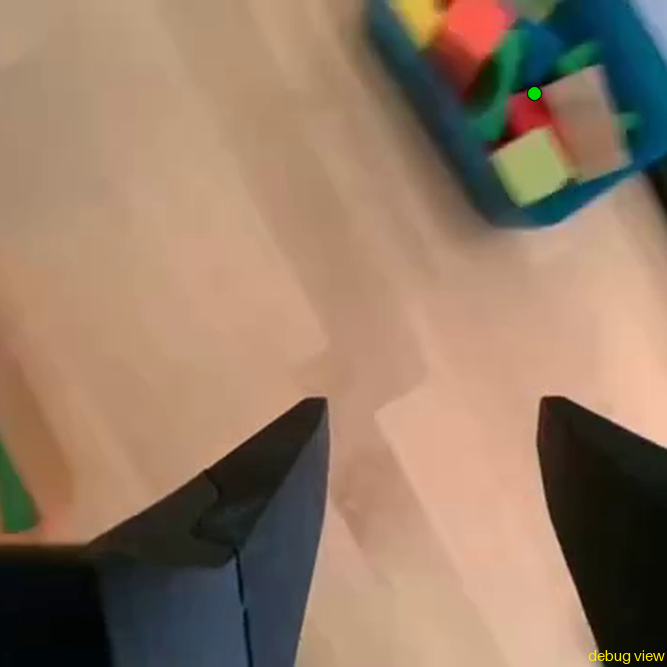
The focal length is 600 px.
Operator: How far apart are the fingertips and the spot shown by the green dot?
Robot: 12.1 in.
